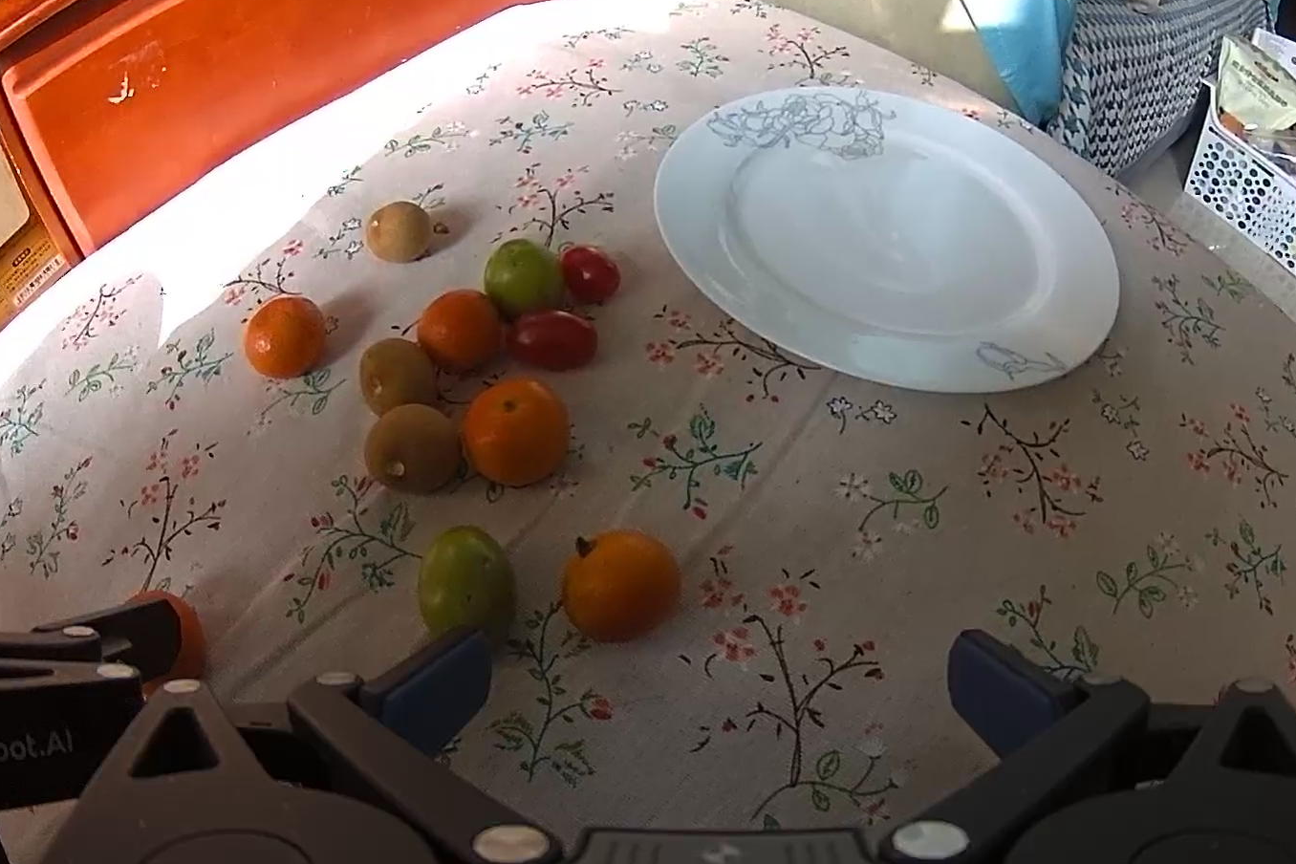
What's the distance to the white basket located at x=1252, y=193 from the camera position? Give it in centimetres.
roughly 86.9 centimetres
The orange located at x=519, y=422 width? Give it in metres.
roughly 0.032 metres
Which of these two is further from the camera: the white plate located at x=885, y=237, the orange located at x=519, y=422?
the white plate
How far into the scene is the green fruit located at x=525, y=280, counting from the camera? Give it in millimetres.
roughly 233 millimetres
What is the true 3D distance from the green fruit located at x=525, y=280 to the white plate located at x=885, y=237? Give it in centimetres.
roughly 15.0 centimetres
